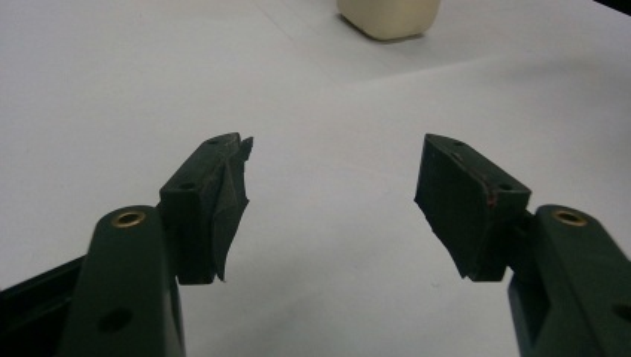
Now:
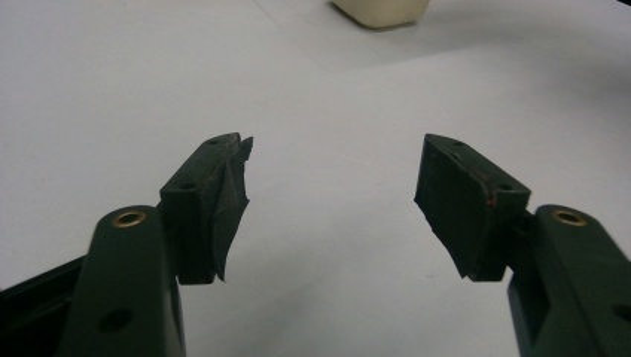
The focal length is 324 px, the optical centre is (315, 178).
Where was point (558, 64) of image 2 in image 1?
[566, 77]
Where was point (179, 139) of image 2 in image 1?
[189, 144]
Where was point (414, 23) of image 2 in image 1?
[421, 35]
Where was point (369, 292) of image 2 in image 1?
[373, 298]
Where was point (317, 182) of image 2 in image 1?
[323, 188]
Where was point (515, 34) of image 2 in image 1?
[522, 47]
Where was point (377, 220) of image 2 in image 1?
[382, 228]
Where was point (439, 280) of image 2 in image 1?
[444, 288]
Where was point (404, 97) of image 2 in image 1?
[410, 107]
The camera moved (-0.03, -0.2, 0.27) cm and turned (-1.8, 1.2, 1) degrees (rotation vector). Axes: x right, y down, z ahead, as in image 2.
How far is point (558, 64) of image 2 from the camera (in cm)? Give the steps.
Same point in image 1: (566, 77)
Lens distortion: small
Without the rotation = (566, 77) rotated by (1.8, -1.2, -1) degrees = (556, 63)
Disparity in x = 556 - 558 = -2 px, too small to triangulate
Estimated depth ~ 31.1 cm
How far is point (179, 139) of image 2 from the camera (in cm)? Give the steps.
Same point in image 1: (189, 144)
Lens distortion: small
Without the rotation = (189, 144) rotated by (1.8, -1.2, -1) degrees = (180, 136)
Disparity in y = 136 - 139 = -3 px, too small to triangulate
Estimated depth ~ 18.0 cm
